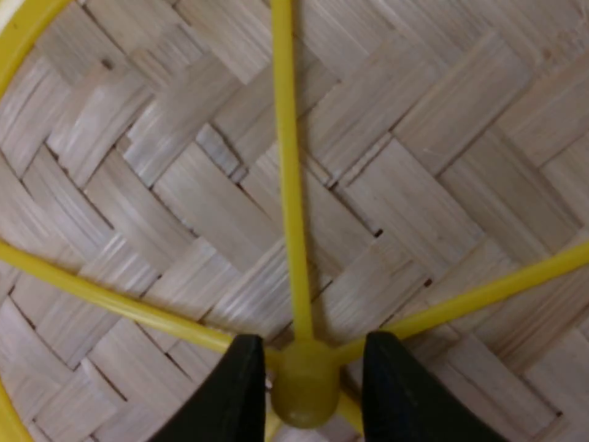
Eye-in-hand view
The distance from the camera to the surface at 253,341 is 11cm.
In the depth comparison of the surface at 2,395 and the surface at 393,91, the closer one is the surface at 393,91.
The estimated distance from the surface at 253,341 to the surface at 393,91 is 6cm.
From where the picture was taken, the surface at 380,142 is about 12cm away.
Going straight from the surface at 286,305 to the surface at 2,395 covers 9cm.
From the lens, the surface at 525,77 is about 11cm away.
